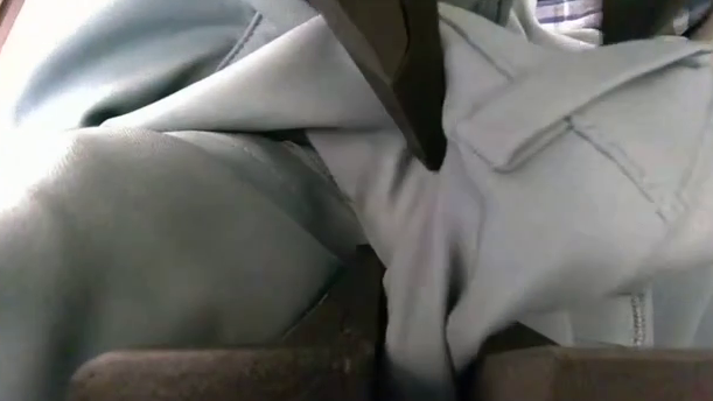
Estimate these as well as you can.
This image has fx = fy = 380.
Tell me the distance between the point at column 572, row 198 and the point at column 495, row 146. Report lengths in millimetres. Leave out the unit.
16
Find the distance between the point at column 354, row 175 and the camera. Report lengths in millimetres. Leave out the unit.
100
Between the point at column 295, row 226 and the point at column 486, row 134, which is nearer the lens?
point at column 486, row 134
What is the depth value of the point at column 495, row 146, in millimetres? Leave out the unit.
71
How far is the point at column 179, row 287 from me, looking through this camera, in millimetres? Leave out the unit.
84
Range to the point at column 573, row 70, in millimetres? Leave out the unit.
73
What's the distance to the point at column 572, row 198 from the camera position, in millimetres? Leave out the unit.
65
